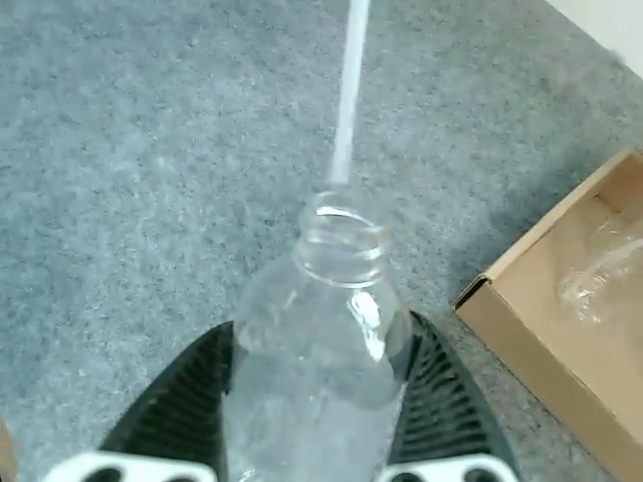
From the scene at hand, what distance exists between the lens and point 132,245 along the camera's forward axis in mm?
234

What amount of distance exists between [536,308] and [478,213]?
66mm

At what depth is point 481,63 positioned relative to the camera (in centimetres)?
35.8

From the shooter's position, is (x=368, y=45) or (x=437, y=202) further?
(x=368, y=45)

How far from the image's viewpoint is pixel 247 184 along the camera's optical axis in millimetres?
265

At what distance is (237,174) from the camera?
0.267 metres

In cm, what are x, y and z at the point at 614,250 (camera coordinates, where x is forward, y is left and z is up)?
(27.9, -17.3, -0.6)

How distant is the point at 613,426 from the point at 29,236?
287 mm

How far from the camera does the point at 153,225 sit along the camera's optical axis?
242 mm

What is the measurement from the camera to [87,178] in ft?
0.820

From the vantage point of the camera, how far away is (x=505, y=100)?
0.340 metres

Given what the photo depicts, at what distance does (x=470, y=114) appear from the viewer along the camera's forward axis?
32.6 centimetres

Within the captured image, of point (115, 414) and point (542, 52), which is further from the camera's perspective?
point (542, 52)

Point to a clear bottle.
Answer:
(323, 363)

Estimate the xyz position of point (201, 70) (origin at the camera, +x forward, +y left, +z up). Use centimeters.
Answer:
(30.5, 8.8, 11.5)

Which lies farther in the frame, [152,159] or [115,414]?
[152,159]

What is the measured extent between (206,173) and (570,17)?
14.26 inches

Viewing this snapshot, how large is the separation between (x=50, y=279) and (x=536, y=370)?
0.236 meters
